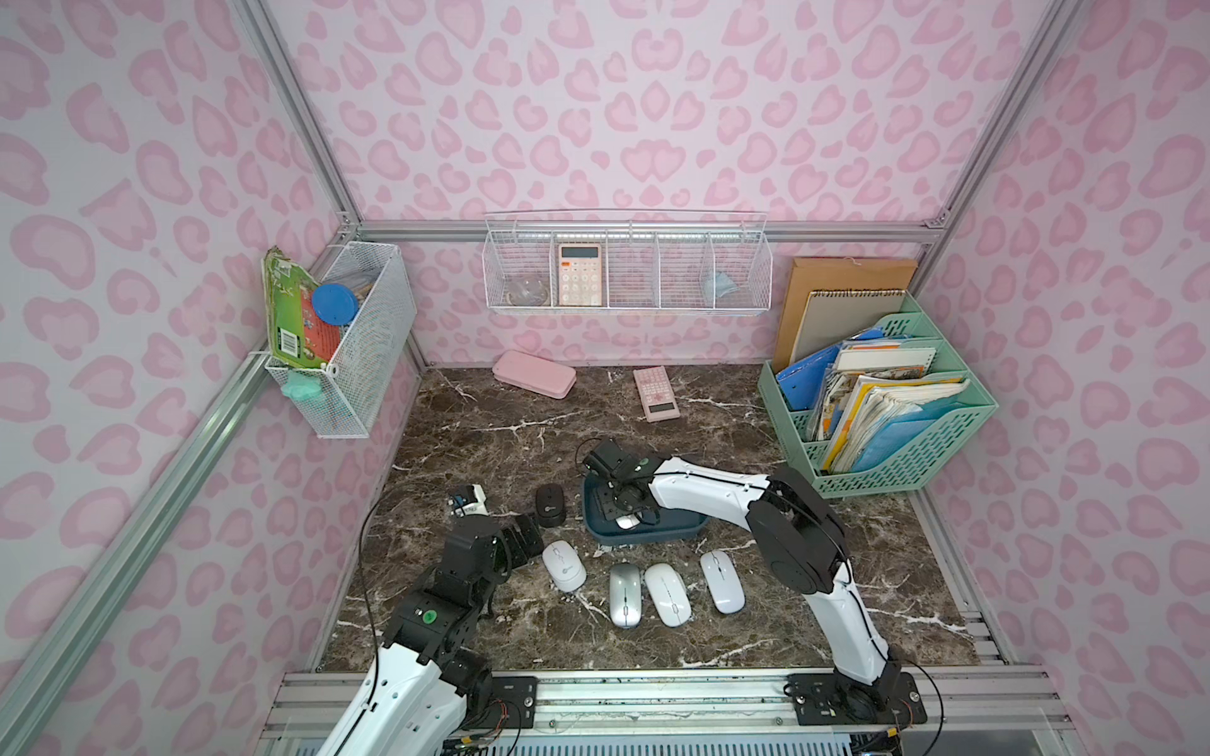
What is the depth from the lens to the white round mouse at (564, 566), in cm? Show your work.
Opposite edges: (550, 542), (578, 590)
Actual size ≈ 10.2 cm
Size in pixels = √((578 - 550)² + (590 - 542)²) = 56 px
Focal length ≈ 470 px
Depth = focal length · actual size / size in pixels = 470 · 10.2 / 56 = 85.6 cm
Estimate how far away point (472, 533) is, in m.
0.587
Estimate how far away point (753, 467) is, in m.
1.032
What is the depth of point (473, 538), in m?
0.576
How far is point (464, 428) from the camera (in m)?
1.110
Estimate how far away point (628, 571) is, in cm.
88.3
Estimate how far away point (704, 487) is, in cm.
63.2
